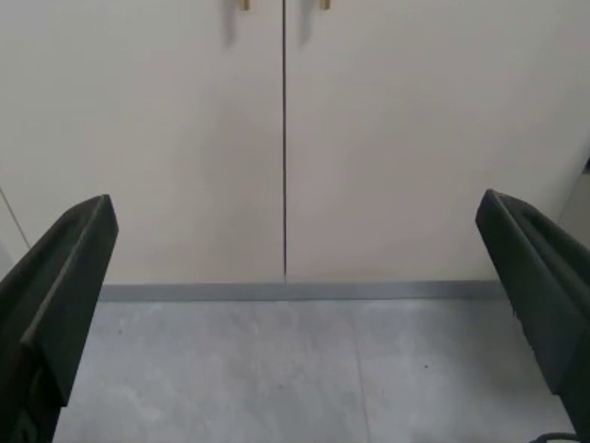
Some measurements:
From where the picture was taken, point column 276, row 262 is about 81.4 cm away.
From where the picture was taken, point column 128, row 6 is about 50.6 cm away.
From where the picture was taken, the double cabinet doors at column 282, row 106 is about 60.2 cm away.
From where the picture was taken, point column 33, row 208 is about 69.6 cm away.
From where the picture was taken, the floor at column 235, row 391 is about 83.1 cm away.
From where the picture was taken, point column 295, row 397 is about 82.5 cm away.
